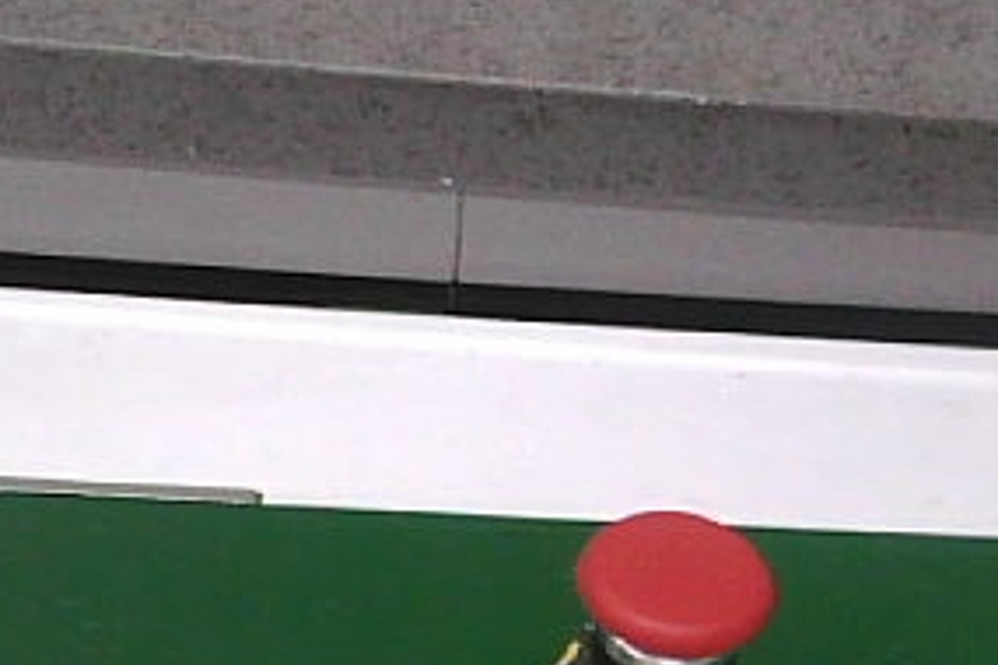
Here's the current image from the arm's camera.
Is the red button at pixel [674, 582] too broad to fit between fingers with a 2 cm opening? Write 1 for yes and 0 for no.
1
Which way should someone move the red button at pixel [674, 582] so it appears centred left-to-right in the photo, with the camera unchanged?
Left.
